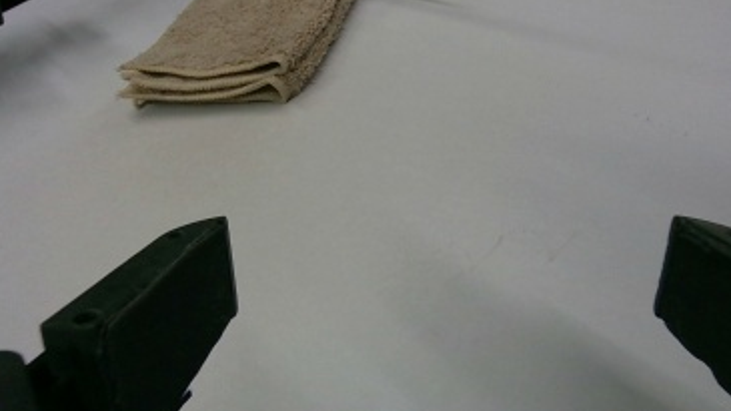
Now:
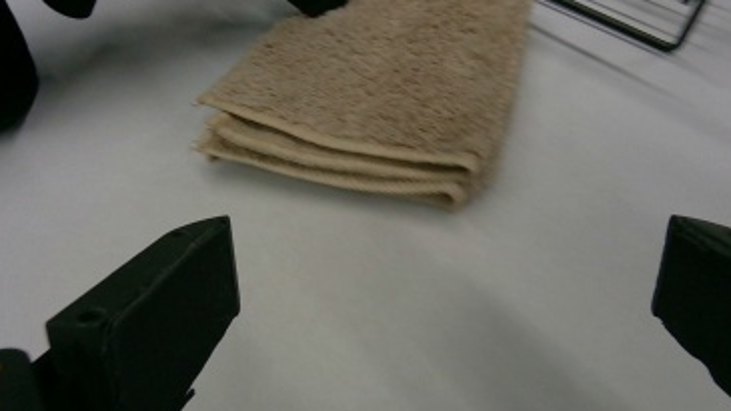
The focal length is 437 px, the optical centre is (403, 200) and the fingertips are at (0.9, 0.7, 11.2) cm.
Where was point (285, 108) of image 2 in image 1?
[177, 61]
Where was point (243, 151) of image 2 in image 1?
[149, 91]
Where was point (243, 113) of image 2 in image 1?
[148, 67]
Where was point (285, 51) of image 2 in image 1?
[184, 30]
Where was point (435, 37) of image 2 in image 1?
[285, 1]
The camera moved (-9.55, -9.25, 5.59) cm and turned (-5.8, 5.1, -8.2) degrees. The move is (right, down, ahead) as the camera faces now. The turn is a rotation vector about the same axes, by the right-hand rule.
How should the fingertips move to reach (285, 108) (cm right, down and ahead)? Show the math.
Match in image 1: (177, 61)
Lens distortion: small
Corrected for the turn = (177, 61) rotated by (5.8, -5.1, 8.2) degrees = (142, -36)
Disparity in y = -36 - 108 = -144 px
Pixels from centre = -36 - 200 = -236 px
Depth = (focal length * move down - pixels from centre * move ahead) / disparity = (437 * (-9.25) - (-236) * 5.59) / (-144) = (-4042.25 - (-1319.24)) / (-144) = -2723.01 / (-144) = 18.9 cm
Right of the camera = (x - centre x) * depth / focal length = (285 - 403) * 18.9 / 437 = -5.1 cm
Down from the camera = (y - centre y) * depth / focal length = (108 - 200) * 18.9 / 437 = -4.0 cm
From the fingertips = (right, down, depth) - fingertips = (-5.1, -4.0, 18.9) - (0.9, 0.7, 11.2) = (-6.0, -4.7, 7.7) cm
Between the fingers? no
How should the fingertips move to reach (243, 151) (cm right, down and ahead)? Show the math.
Match in image 1: (149, 91)
Lens distortion: small
Corrected for the turn = (149, 91) rotated by (5.8, -5.1, 8.2) degrees = (107, -7)
Disparity in y = -7 - 151 = -158 px
Pixels from centre = -7 - 200 = -207 px
Depth = (focal length * move down - pixels from centre * move ahead) / disparity = (437 * (-9.25) - (-207) * 5.59) / (-158) = (-4042.25 - (-1157.13)) / (-158) = -2885.12 / (-158) = 18.3 cm
Right of the camera = (x - centre x) * depth / focal length = (243 - 403) * 18.3 / 437 = -6.7 cm
Down from the camera = (y - centre y) * depth / focal length = (151 - 200) * 18.3 / 437 = -2.1 cm
From the fingertips = (right, down, depth) - fingertips = (-6.7, -2.1, 18.3) - (0.9, 0.7, 11.2) = (-7.6, -2.8, 7.1) cm
Between the fingers? no
